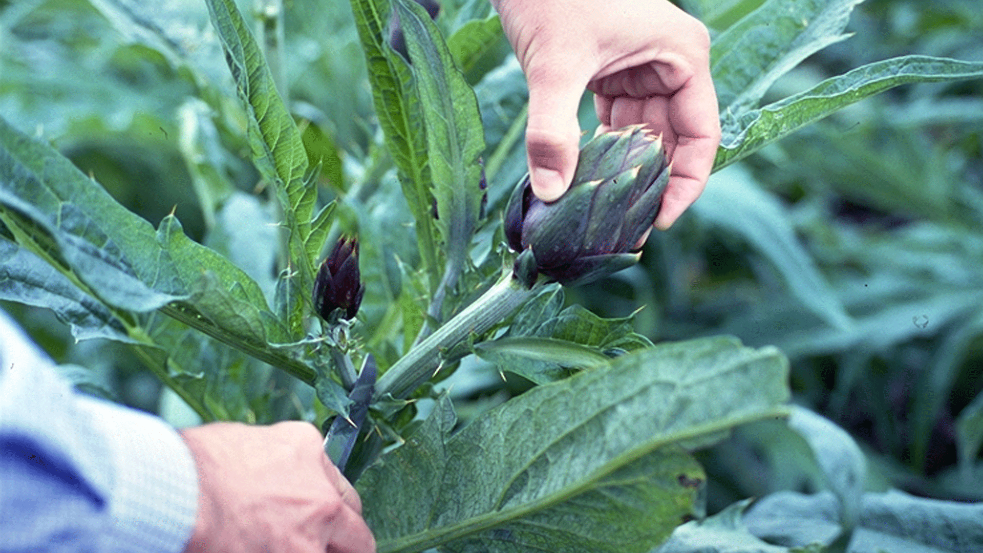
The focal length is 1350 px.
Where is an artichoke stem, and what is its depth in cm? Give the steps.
Position in the image: (454, 336)
Edge pixels: (374, 399), (542, 278)
Span in pixels = √((542 − 374)² + (399 − 278)²) = 207 px
Actual span ≈ 9.1 cm
Distance = focal length × actual span ÷ span in pixels = 1350 × 9.1 ÷ 207 = 59.3 cm
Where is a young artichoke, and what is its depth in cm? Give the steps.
Position in the image: (594, 209)
Edge pixels: (525, 276), (661, 148)
Span in pixels = √((661 − 525)² + (276 − 148)²) = 187 px
Actual span ≈ 7.9 cm
Distance = focal length × actual span ÷ span in pixels = 1350 × 7.9 ÷ 187 = 57.0 cm
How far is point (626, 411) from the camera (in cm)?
52.3
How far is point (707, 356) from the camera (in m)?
0.502
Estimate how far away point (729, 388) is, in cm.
49.6
